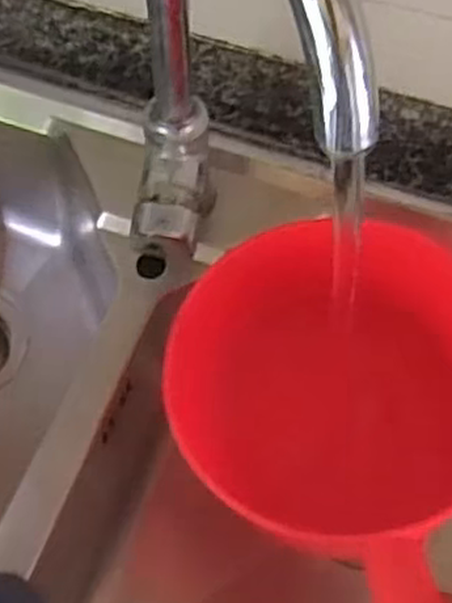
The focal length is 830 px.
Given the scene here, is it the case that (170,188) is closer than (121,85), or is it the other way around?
(170,188)

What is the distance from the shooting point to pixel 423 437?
0.55m

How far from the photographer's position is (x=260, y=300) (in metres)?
0.53

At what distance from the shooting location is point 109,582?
2.131 feet

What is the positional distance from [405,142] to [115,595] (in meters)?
0.41

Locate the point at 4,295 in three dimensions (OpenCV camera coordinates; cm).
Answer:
(-20.4, -0.6, 76.3)

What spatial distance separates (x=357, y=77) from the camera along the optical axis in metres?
0.29

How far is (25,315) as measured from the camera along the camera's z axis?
754 mm

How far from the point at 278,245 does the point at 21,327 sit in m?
0.32

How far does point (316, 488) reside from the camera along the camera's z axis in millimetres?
550

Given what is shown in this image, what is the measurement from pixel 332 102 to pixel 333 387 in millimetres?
283

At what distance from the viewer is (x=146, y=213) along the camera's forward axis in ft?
1.75

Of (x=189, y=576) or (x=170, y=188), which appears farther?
(x=189, y=576)

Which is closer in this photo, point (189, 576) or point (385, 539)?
point (385, 539)

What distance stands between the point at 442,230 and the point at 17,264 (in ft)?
1.25

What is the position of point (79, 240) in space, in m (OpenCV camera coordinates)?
(-0.129, -0.054, 0.728)

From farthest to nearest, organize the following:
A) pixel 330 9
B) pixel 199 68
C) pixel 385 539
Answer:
pixel 199 68
pixel 385 539
pixel 330 9

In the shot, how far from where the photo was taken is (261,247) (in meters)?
0.52

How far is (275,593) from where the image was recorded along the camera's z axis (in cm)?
74.0

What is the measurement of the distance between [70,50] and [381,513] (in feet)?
1.36

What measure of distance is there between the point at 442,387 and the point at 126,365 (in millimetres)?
208

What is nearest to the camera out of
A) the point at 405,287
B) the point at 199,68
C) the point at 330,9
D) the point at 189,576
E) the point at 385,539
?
the point at 330,9

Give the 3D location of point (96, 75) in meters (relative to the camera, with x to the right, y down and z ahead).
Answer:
(-0.104, -0.181, 0.660)
